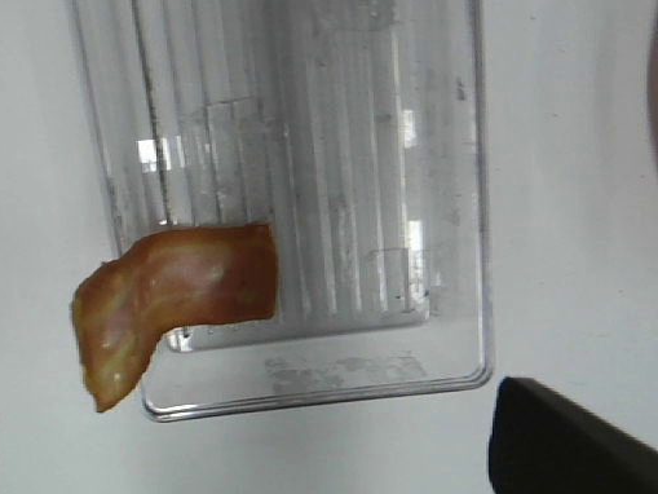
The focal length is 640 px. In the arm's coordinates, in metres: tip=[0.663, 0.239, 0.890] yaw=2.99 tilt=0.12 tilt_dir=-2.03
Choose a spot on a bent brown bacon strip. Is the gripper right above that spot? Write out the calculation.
Bent brown bacon strip: pixel (190, 276)
Where the gripper would land: (223, 243)
Offset right in the image ≈ -0.013 m
Offset up in the image ≈ -0.013 m
Image right, in the arm's axes = (cos(yaw), sin(yaw)) = (cos(2.99), sin(2.99)) = (-0.989, 0.151)
Image up, in the arm's axes = (-sin(yaw), cos(yaw)) = (-0.151, -0.989)
Move = offset right × image right + offset up × image up = -0.013 × (-0.989, 0.151) + (-0.013) × (-0.151, -0.989) = (0.015, 0.011) m
New position = tip + move = (0.663, 0.239) + (0.015, 0.011) = (0.678, 0.250) m
Length of the move = √(0.015² + 0.011²) = 0.019 m
Lined up (within 0.02 m)? 0.019 < 0.02, so yes
